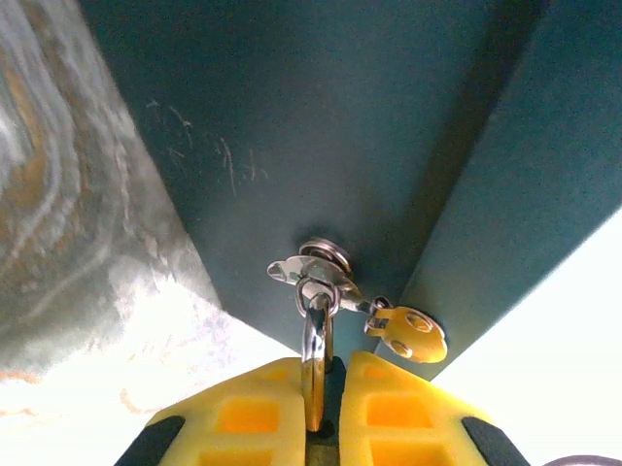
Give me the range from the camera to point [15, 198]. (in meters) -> Roughly 0.060 meters.
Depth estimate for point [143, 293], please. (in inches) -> 4.0 inches.
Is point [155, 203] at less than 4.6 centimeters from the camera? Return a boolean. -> False
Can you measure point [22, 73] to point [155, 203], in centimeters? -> About 4.0 centimeters, straight-line.
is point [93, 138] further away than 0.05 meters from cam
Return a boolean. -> True
